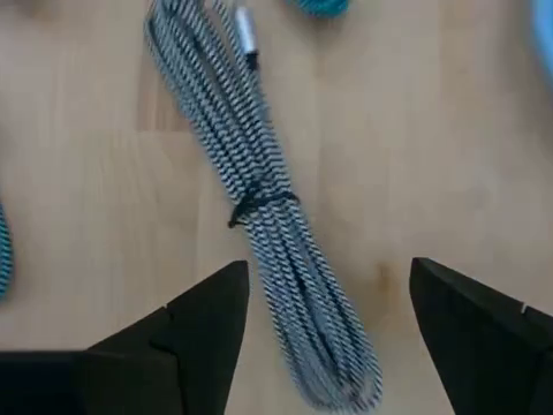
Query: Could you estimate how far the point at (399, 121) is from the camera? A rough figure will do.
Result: about 0.14 m
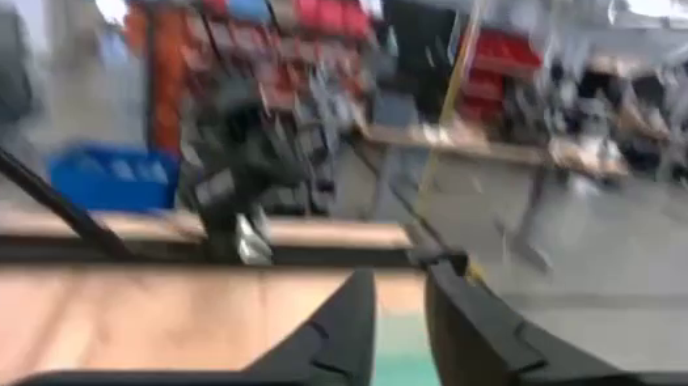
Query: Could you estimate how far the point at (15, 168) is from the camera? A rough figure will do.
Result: about 0.54 m
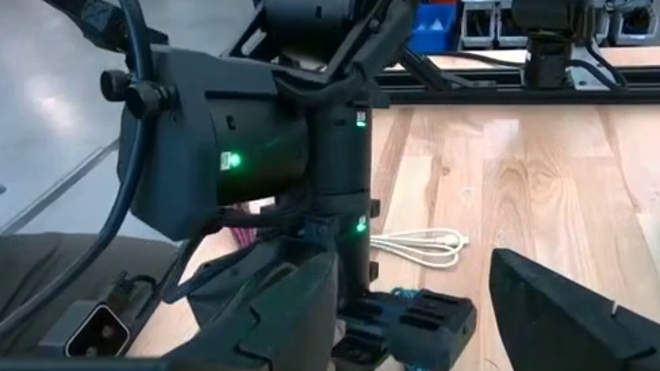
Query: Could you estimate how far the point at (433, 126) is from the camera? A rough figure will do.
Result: about 0.57 m
